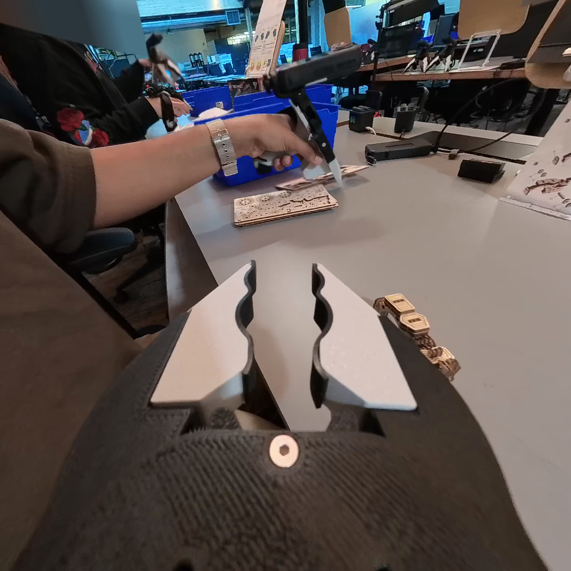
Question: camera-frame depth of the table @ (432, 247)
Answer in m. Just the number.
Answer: 0.298

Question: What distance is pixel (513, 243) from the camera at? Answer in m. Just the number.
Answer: 0.286

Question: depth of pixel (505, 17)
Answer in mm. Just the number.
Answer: 1267

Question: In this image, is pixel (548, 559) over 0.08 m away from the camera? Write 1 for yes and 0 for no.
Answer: 1

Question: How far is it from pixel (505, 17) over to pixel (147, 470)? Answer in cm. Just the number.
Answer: 223.7

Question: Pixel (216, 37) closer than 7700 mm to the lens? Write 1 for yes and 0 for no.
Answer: 1

